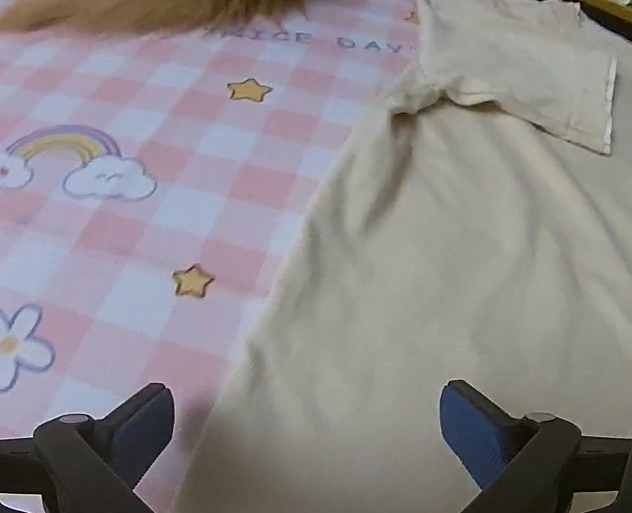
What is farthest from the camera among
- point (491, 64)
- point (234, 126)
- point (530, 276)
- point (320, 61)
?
point (491, 64)

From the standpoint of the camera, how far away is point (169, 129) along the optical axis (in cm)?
25.9

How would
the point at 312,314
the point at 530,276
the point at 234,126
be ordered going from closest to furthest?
the point at 312,314, the point at 530,276, the point at 234,126

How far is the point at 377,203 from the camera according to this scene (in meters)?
0.244

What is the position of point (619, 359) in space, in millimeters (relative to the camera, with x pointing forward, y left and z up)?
(204, -133, -45)

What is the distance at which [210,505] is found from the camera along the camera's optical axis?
14.5 centimetres

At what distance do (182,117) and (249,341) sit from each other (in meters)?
0.138

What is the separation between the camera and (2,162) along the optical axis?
22.7 cm

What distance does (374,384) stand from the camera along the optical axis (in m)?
0.182

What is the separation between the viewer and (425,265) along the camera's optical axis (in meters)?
0.223

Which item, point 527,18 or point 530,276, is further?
point 527,18

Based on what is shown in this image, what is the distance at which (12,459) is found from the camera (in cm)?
8.1

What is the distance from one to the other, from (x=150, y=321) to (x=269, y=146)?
0.114 metres

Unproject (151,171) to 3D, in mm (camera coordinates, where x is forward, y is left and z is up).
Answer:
(236, 75, 39)

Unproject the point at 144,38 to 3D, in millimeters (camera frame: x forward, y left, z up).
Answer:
(322, 113, 144)

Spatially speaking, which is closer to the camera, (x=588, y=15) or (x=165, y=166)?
(x=165, y=166)

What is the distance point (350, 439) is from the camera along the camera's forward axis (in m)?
0.167

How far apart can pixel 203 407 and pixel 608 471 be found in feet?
0.404

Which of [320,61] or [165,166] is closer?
[165,166]

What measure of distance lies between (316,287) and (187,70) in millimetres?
173

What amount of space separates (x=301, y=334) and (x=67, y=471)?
122 mm

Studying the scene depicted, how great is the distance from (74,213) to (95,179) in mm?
23

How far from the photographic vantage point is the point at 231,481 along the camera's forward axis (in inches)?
5.96
